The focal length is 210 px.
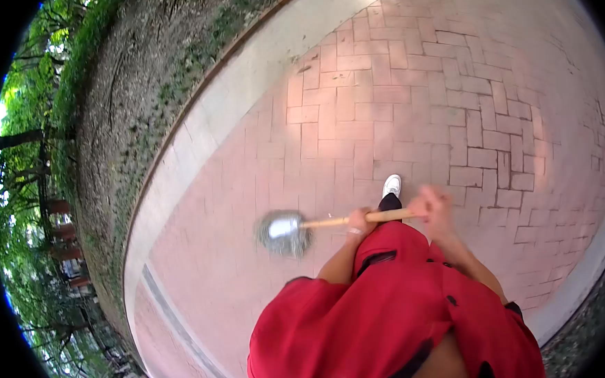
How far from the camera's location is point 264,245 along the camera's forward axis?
1.43 metres

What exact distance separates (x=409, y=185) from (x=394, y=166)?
13.9 cm

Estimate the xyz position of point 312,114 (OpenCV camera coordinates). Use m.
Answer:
(0.063, -0.479, 1.303)

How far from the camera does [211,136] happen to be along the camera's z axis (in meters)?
1.66

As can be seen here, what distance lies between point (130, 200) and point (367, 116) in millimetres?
3117

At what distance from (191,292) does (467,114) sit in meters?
2.89

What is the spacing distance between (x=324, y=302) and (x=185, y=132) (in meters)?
2.06

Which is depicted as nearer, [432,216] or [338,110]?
[432,216]

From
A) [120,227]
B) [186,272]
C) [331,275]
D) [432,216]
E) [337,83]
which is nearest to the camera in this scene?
[432,216]

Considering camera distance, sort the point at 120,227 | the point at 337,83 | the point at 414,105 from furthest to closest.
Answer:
the point at 120,227
the point at 337,83
the point at 414,105

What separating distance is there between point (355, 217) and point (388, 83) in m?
0.96

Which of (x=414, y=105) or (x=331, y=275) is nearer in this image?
(x=331, y=275)

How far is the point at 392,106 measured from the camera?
1.11 meters

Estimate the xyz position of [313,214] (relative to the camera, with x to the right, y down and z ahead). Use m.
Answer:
(0.071, 0.165, 1.356)

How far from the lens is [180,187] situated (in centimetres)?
183.4

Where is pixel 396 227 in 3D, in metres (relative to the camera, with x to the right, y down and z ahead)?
(0.247, 0.103, 0.519)

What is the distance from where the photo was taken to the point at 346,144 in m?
1.24

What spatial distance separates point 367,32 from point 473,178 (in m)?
1.16

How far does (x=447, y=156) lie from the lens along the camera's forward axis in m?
1.02

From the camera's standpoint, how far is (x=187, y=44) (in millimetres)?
1642

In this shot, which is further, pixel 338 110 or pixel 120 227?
pixel 120 227

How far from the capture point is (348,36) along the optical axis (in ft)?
3.77

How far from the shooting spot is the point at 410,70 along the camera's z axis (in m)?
1.03
